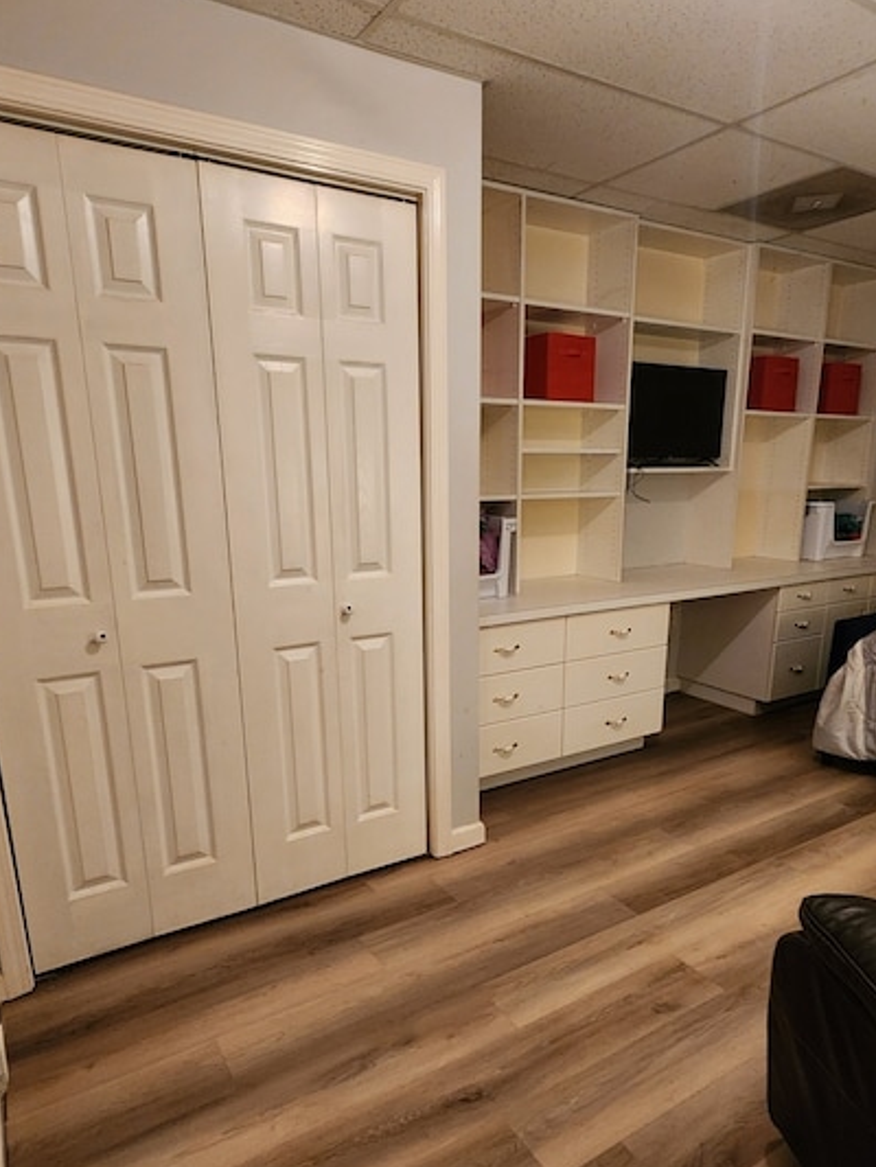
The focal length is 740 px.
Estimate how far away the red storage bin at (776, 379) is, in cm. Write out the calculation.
Edges: (773, 352), (773, 413)
Actual size ≈ 32.2 cm
Apparent size = 413 − 352 = 61 px
Depth = focal length × actual size / apparent size = 740 × 32.2 / 61 = 390.6 cm
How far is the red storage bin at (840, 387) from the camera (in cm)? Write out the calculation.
Edges: (840, 358), (840, 417)
Actual size ≈ 34.0 cm
Apparent size = 417 − 358 = 59 px
Depth = focal length × actual size / apparent size = 740 × 34.0 / 59 = 426.4 cm
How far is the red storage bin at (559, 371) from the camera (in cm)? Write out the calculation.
Edges: (523, 366), (596, 366)
Actual size ≈ 29.9 cm
Apparent size = 596 − 523 = 73 px
Depth = focal length × actual size / apparent size = 740 × 29.9 / 73 = 303.1 cm
